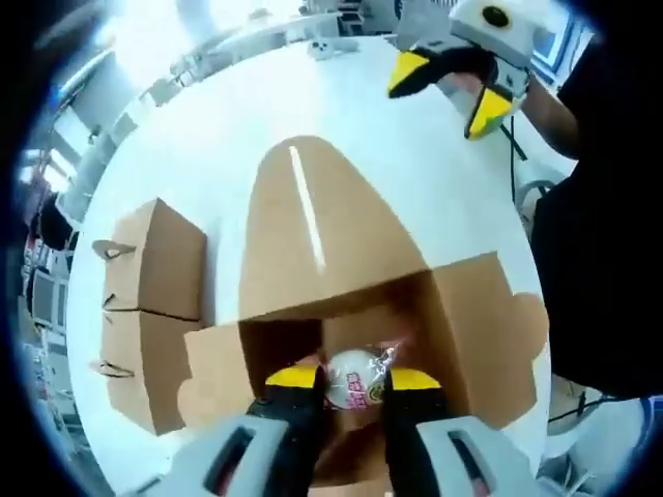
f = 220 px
> What's the camera depth reading for the spot at pixel 181,164 (metres)?
Roughly 0.208 meters.
> Depth to the spot at pixel 439,391, please. (Unit: metres)
Roughly 0.077 meters.
> What depth would a depth sensor at the camera report for the spot at pixel 421,166 (metres)?
Roughly 0.178 meters.
> Figure out the depth difference between the spot at pixel 530,278 and the closer spot at pixel 355,361
(Unit: metres)
Roughly 0.043 meters.
> closer one? the spot at pixel 485,343 / the spot at pixel 397,183
The spot at pixel 485,343.
> Distance between the spot at pixel 421,166 and the spot at pixel 397,183 please
(Unit: metres)
Roughly 0.032 meters.
> How far apart, point to point, are the spot at pixel 485,343 and the spot at pixel 439,391 (metres)?
Roughly 0.029 meters.
